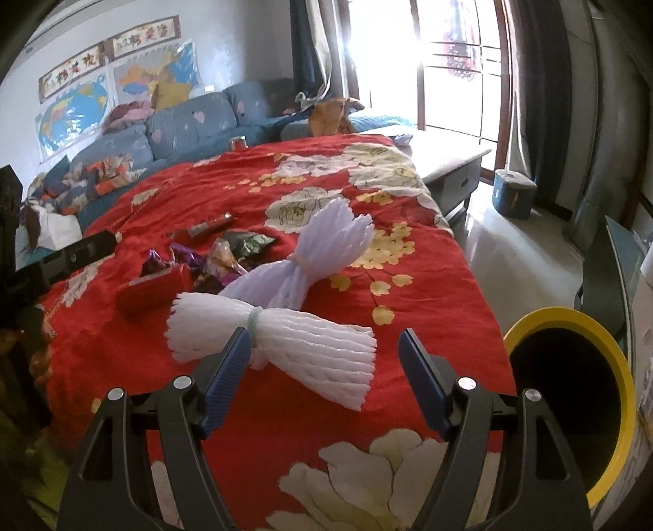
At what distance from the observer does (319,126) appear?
90.6cm

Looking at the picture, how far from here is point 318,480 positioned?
0.311ft

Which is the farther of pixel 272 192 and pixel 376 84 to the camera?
pixel 376 84

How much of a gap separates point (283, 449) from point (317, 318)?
78mm

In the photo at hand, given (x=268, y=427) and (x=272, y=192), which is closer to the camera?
(x=268, y=427)

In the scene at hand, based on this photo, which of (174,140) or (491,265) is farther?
(174,140)

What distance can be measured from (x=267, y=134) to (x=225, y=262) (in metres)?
2.144

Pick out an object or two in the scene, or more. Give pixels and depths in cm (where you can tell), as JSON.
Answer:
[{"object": "glass jar", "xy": [238, 143]}, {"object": "low grey table", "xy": [449, 163], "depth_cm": 86.7}, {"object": "red packet", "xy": [155, 290], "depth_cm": 20.5}, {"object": "yellow-rimmed black bin", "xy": [571, 409]}, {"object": "blue sofa", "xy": [184, 127], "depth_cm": 188.5}]

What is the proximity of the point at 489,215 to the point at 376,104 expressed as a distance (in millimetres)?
1731

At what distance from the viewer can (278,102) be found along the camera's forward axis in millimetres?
2388

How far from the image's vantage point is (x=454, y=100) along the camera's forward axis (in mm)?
1596

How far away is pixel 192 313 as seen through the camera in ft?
0.445

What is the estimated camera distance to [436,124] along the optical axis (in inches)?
74.19

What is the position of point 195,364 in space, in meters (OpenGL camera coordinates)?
(-0.094, -0.070, -0.157)

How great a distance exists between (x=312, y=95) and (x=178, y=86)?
1490 millimetres

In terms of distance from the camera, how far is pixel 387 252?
23.3 centimetres

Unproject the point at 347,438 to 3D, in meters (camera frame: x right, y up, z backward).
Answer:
(0.012, -0.090, -0.111)

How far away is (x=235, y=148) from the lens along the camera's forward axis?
2.587 ft
